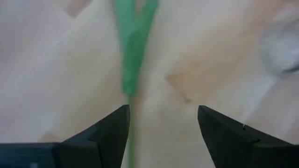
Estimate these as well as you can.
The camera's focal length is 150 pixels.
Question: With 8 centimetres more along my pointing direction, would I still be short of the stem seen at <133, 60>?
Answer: no

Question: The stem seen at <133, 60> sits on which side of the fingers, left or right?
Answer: left

